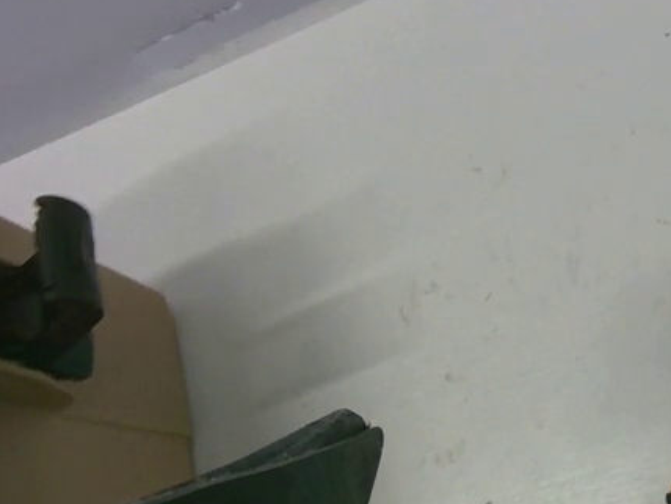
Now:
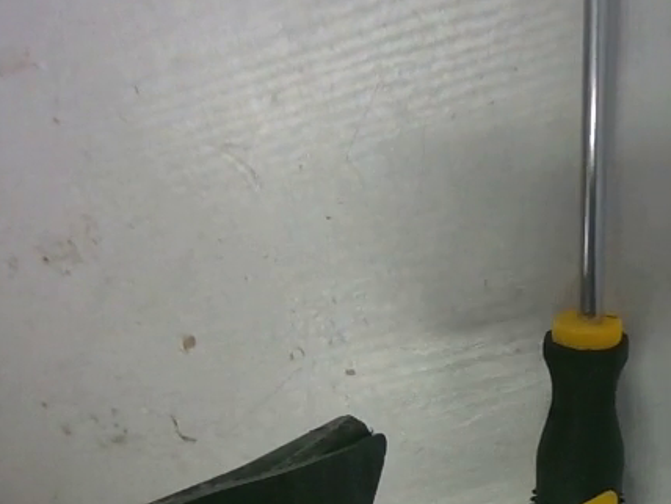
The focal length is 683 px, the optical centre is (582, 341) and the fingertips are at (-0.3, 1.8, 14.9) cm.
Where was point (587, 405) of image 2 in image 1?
out of view
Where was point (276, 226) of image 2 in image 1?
[545, 445]
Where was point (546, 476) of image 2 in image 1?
out of view
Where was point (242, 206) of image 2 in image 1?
[532, 436]
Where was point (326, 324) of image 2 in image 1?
[557, 496]
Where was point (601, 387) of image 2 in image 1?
out of view
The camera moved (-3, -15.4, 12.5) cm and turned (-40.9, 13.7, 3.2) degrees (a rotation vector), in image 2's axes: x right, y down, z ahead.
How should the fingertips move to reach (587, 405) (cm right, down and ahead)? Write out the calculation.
Match in image 1: out of view, so can't triangulate
Depth ≈ 16.1 cm
Right of the camera = (x − centre x) × depth / focal length = (587 − 582) × 16.1 / 683 = 0.1 cm
Down from the camera = (y − centre y) × depth / focal length = (405 − 341) × 16.1 / 683 = 1.5 cm
From the fingertips = (right, down, depth) − fingertips = (0.1, 1.5, 16.1) − (-0.3, 1.8, 14.9) = (0.4, -0.3, 1.2) cm
If I closed now, would that point be between the fingertips? maybe
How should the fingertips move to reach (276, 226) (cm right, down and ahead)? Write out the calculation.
Match in image 1: (545, 445)
Lens distortion: small
Without the rotation = (545, 445) rotated by (40.9, -13.7, -3.2) degrees = (337, -92)
Parallax in y = -92 − 226 = -318 px
Pixels from centre = -92 − 341 = -433 px
Depth = (focal length × move down − pixels from centre × move ahead) / parallax = (683 × (-15.4) − (-433) × 12.5) / (-318) = (-10518.2 − (-5412.5)) / (-318) = -5105.7 / (-318) = 16.1 cm
Right of the camera = (x − centre x) × depth / focal length = (276 − 582) × 16.1 / 683 = -7.2 cm
Down from the camera = (y − centre y) × depth / focal length = (226 − 341) × 16.1 / 683 = -2.7 cm
From the fingertips = (right, down, depth) − fingertips = (-7.2, -2.7, 16.1) − (-0.3, 1.8, 14.9) = (-6.9, -4.5, 1.2) cm
If I closed now, would that point be between the fingertips? no
